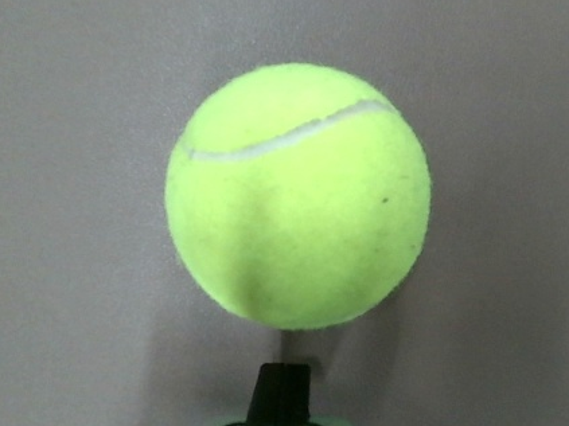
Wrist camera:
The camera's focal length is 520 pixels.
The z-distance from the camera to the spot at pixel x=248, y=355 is 6.7 in.
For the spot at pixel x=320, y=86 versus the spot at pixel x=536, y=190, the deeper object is the spot at pixel x=536, y=190.
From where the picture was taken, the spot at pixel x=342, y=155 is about 4.3 in away.
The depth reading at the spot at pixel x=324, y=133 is 4.3 in.
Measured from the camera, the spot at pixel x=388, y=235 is 4.5 in away.
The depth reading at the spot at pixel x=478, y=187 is 6.4 in.
